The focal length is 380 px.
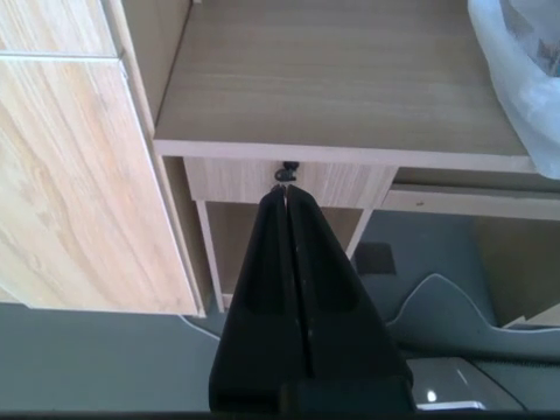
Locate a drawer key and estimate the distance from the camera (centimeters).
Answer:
(285, 175), 51.6 centimeters

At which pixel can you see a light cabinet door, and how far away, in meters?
(13, 175), 0.521 meters

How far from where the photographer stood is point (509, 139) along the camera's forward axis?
20.28 inches

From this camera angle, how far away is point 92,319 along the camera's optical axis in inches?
40.92

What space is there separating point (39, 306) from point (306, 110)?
2.828 ft

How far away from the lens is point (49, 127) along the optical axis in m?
0.452

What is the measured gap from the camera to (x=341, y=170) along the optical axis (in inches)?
21.20

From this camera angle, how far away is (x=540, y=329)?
1138 millimetres

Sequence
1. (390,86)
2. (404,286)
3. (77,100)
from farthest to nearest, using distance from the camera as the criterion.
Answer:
(404,286), (390,86), (77,100)

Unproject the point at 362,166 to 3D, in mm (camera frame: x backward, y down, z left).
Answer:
(-532, -58, -107)

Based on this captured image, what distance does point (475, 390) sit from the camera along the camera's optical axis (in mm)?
981

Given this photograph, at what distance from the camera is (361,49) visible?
0.608m

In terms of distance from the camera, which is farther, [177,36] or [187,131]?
[177,36]

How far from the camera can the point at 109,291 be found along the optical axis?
0.853 metres

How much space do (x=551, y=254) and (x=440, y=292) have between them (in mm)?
307

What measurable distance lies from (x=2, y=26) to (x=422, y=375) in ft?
3.472

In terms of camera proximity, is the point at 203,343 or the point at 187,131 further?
the point at 203,343

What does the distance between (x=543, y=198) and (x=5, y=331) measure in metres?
1.257

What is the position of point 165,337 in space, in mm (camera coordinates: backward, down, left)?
(-1027, 348, 314)
